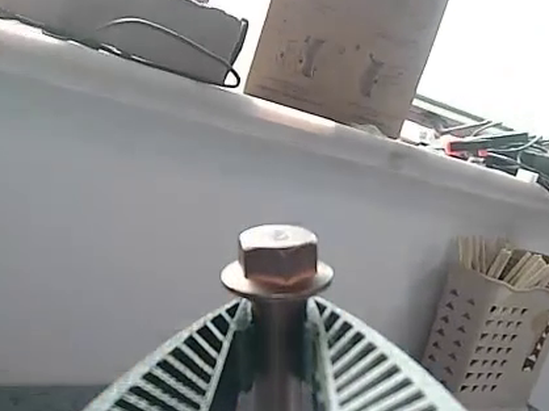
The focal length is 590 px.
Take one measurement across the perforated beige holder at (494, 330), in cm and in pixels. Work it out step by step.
Physical size ≈ 13.8 cm
Edges: (433, 323), (544, 360)
Size in pixels = √((544 − 433)² + (360 − 323)²) = 117 px
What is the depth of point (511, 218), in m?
0.684
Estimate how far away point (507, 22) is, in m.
1.074
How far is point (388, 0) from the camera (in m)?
0.548
